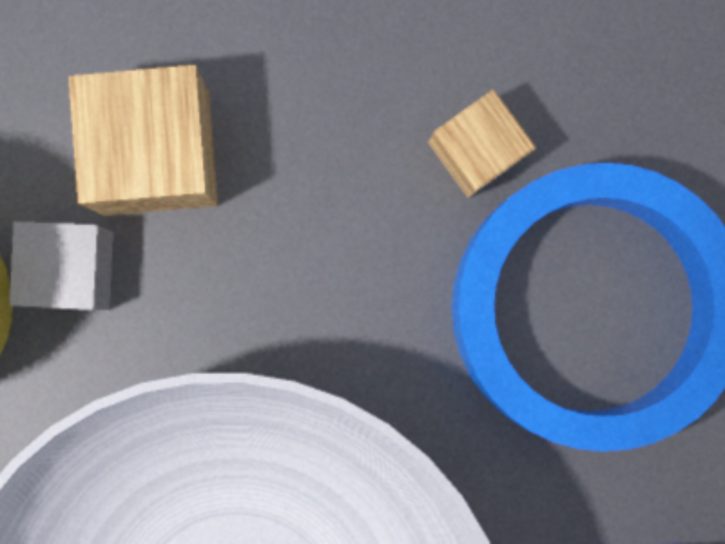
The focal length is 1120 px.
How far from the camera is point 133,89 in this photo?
1.228 ft

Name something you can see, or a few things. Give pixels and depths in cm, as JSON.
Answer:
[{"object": "cube", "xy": [481, 144], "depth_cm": 39.5}]

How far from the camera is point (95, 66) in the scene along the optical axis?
1.370 feet

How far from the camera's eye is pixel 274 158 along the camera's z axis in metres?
0.42

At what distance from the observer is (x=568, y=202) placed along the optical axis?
1.299 ft

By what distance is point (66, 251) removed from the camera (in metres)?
0.39
